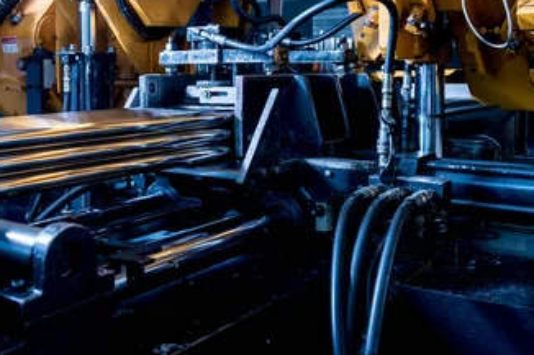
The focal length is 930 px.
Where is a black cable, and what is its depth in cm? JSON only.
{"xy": [312, 15], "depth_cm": 274.7}
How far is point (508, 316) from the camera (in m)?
2.303
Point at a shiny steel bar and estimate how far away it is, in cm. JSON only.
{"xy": [15, 133], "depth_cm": 221.4}
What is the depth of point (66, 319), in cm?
178.9
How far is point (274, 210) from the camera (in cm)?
258.4
